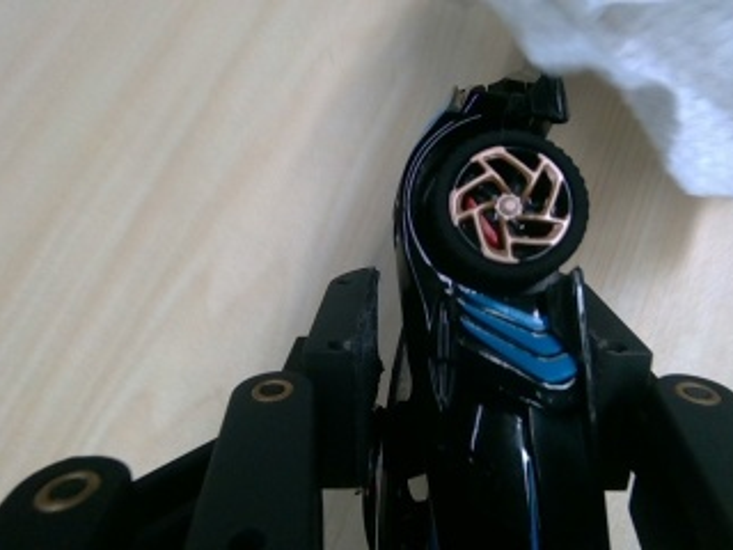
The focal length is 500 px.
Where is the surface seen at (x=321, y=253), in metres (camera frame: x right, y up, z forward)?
(-0.013, 0.007, 0.152)

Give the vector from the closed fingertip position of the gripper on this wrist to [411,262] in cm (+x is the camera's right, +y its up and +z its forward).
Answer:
(-1.2, 1.0, -2.3)

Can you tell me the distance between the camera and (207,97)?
6.93 inches

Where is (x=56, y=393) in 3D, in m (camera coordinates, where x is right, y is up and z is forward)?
(-0.093, -0.035, 0.157)

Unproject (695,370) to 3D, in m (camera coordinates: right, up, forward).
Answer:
(0.086, -0.025, 0.123)

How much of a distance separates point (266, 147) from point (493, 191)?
101 millimetres

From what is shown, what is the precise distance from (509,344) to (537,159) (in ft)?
0.107

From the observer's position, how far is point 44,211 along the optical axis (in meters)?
0.176

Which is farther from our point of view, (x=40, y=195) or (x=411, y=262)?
(x=40, y=195)

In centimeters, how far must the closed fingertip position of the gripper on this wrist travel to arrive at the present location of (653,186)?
7.6

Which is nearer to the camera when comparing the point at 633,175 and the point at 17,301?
the point at 633,175

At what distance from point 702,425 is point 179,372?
0.439ft

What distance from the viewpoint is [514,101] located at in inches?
3.50

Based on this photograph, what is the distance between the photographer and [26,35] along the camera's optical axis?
200 millimetres

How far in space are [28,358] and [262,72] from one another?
0.387 ft

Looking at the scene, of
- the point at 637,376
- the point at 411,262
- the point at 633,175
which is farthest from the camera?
the point at 633,175

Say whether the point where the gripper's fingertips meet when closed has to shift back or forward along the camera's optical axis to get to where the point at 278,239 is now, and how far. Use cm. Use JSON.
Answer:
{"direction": "forward", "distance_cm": 4.4}

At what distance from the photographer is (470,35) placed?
163mm

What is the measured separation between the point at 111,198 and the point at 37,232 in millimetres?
27

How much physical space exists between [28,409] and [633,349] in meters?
0.168

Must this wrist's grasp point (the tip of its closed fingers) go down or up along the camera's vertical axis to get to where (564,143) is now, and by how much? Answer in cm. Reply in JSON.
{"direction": "up", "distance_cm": 4.8}

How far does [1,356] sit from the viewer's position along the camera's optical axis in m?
0.164

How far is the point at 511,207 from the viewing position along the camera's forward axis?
83 mm

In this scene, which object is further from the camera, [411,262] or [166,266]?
[166,266]

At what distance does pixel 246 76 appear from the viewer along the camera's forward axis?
17.5 centimetres

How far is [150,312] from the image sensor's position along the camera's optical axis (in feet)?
0.519

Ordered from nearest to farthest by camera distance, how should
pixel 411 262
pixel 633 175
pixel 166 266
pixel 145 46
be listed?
1. pixel 411 262
2. pixel 633 175
3. pixel 166 266
4. pixel 145 46
